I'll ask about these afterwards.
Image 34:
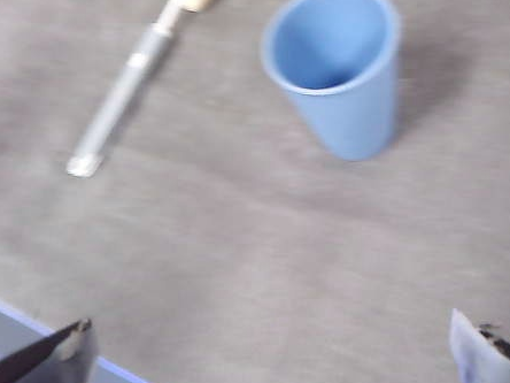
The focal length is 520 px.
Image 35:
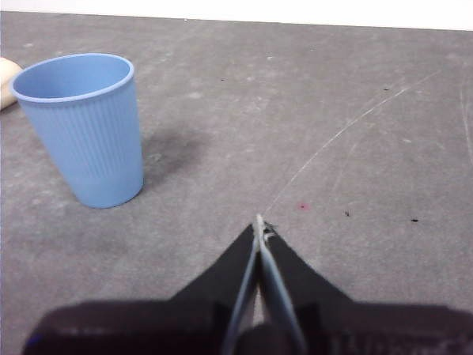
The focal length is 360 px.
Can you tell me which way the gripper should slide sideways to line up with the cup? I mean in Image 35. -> left
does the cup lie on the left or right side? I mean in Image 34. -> right
